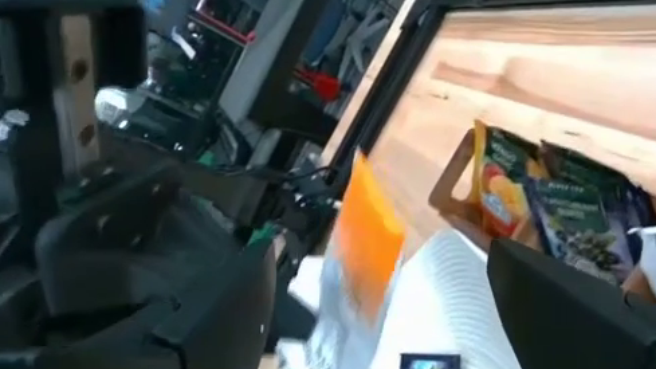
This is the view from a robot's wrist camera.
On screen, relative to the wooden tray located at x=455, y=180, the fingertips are lower.
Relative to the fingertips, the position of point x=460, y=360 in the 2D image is lower.
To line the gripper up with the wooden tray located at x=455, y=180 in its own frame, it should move 76 mm right and 63 mm down.
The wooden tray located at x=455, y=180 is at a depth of 343 mm.
